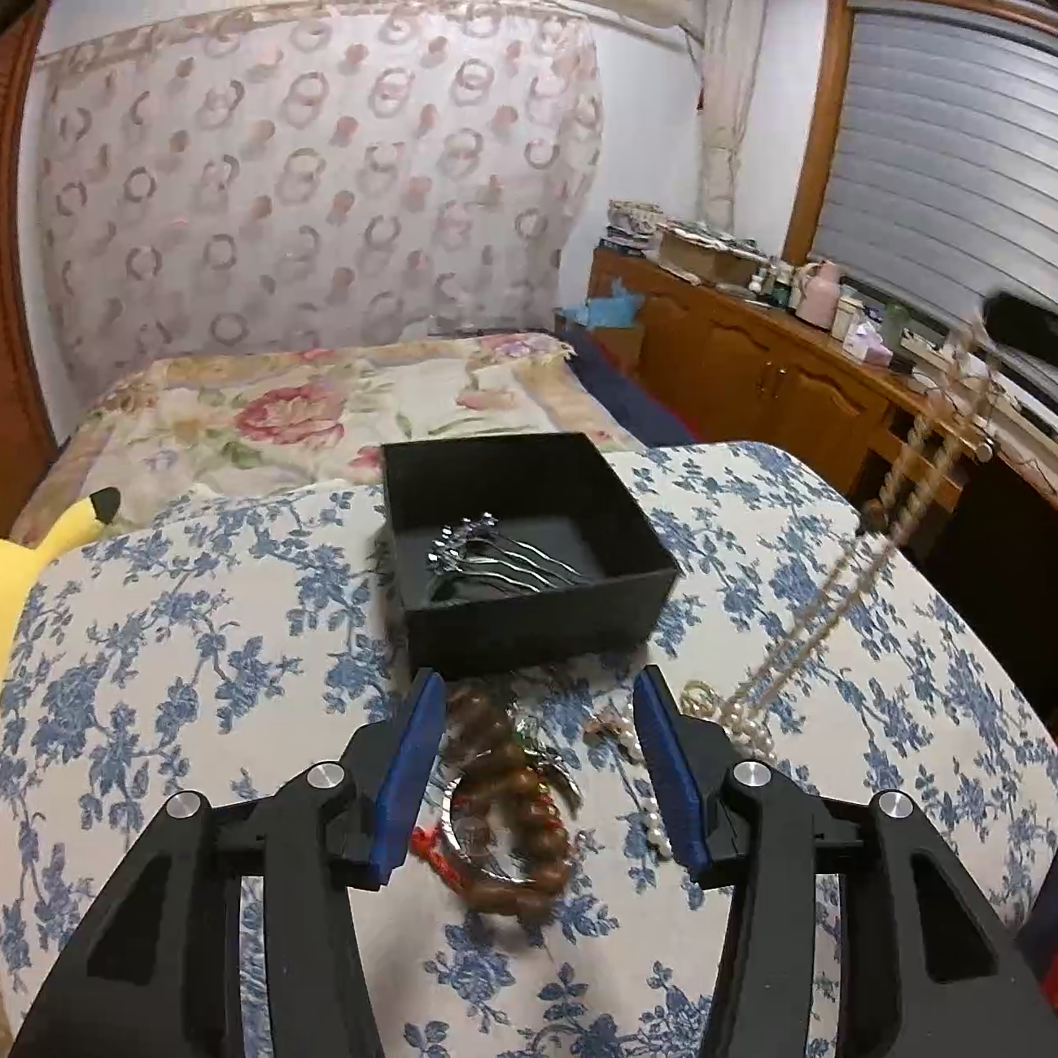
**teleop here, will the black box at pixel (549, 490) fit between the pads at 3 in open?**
No.

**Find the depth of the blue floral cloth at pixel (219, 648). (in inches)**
Close to 8.6 in.

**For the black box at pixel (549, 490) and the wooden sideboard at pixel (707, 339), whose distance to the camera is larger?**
The wooden sideboard sits farther back.

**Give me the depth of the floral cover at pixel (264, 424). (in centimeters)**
The depth is 90.7 cm.

